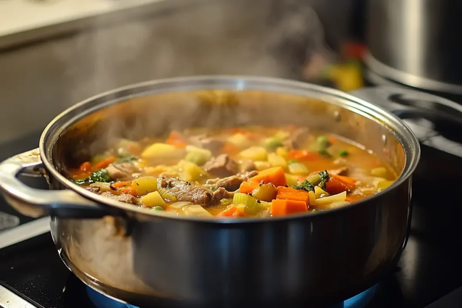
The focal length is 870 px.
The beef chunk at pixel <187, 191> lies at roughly 56.3 centimeters from the camera.
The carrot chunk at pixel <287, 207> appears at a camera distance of 51.8 centimeters.
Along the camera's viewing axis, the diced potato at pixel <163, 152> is 64.8 centimeters out.
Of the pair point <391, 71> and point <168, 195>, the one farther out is point <391, 71>.
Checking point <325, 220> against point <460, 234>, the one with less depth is point <325, 220>.
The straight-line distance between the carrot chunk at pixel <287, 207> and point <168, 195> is 8.5 centimeters.
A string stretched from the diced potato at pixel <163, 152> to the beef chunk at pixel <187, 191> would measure 9.2 centimeters.
